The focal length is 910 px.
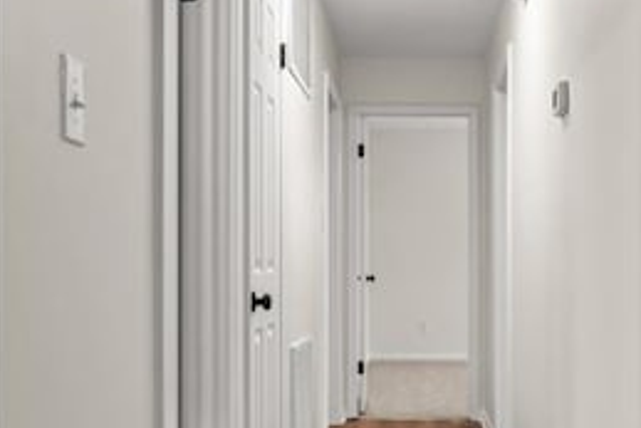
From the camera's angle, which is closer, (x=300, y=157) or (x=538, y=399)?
(x=538, y=399)

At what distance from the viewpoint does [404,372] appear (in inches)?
325

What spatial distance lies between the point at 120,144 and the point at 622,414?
3.78ft

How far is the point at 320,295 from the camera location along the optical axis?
461 centimetres

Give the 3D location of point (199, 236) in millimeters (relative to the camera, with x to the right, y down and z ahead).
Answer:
(-308, 61, 2406)

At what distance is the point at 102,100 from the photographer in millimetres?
1483

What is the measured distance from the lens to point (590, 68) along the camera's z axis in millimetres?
2297

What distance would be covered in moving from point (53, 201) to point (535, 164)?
7.90 feet

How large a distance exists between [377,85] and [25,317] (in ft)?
15.7

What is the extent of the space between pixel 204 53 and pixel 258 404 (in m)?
1.06

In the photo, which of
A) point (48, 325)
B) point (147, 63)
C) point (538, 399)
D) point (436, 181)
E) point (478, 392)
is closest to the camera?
point (48, 325)

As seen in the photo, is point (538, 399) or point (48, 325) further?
point (538, 399)

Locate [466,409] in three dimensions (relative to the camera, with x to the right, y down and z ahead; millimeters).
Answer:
(1010, 1348, 6151)

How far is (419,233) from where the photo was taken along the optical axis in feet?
30.1

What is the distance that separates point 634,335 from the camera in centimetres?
178

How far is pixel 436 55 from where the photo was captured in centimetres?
576

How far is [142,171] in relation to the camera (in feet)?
5.48

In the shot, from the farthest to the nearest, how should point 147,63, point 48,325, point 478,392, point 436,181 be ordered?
point 436,181 → point 478,392 → point 147,63 → point 48,325

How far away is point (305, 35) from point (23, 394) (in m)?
3.05

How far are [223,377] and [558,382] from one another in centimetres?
106

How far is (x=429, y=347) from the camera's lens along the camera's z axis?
9.24m

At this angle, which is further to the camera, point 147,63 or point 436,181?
point 436,181

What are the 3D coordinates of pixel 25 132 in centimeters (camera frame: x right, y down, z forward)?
(-37, -10, 120)
